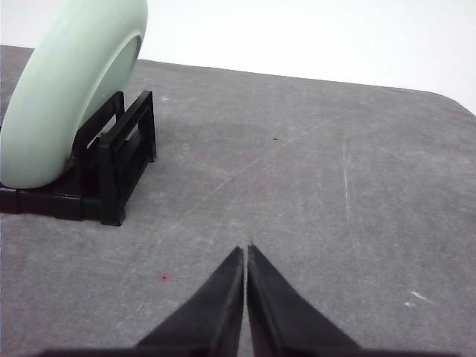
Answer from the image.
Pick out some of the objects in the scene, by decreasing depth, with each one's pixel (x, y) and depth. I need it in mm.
1. black rack: [111, 152], 255 mm
2. light green plate: [90, 52], 208 mm

